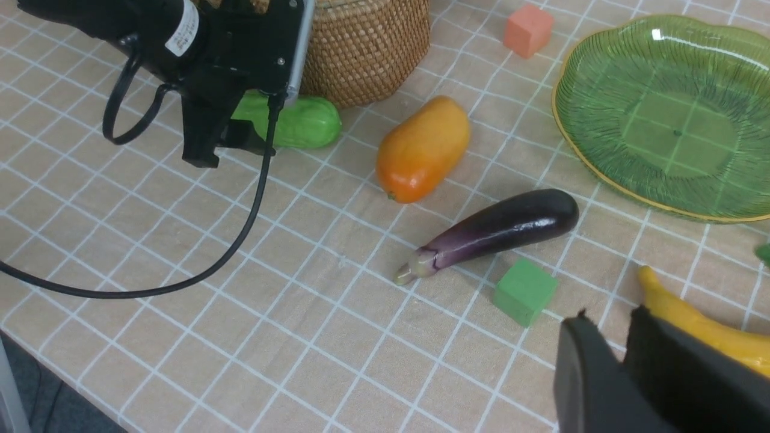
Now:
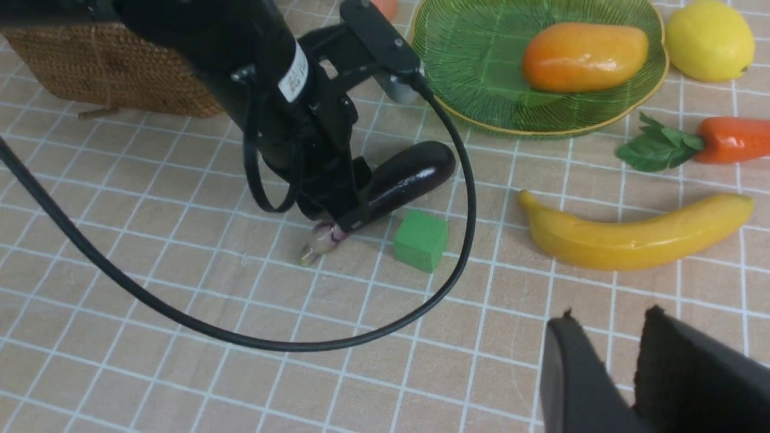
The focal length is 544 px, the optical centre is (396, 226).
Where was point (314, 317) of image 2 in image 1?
[397, 340]
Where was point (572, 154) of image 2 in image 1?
[707, 240]
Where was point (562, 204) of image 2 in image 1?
[684, 292]
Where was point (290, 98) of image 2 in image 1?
moved
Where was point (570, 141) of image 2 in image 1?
[707, 225]
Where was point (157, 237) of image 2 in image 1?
[264, 217]
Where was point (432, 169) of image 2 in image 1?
[552, 220]
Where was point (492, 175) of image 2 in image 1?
[614, 240]
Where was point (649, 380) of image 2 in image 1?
on the gripper
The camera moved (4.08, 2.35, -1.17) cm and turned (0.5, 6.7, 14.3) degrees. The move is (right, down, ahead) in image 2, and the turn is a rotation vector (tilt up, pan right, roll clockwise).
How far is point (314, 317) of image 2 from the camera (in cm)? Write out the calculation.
Match in image 1: (397, 340)
Lens distortion: small
With the camera's turn undone = (397, 340) rotated by (-0.5, -6.7, -14.3) degrees = (363, 349)
Parallax in x = 363 - 314 = 49 px
Pixels from centre = 363 - 396 = -33 px
Depth = (focal length × move right - pixels from centre × move ahead) / parallax = (544 × 4.08 - (-33) × (-1.17)) / 49 = (2219.52 - 38.61) / 49 = 2180.91 / 49 = 44.5 cm
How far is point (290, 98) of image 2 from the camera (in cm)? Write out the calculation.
Match in image 1: it moved, so can't triangulate
Estimated depth ≈ 29.7 cm
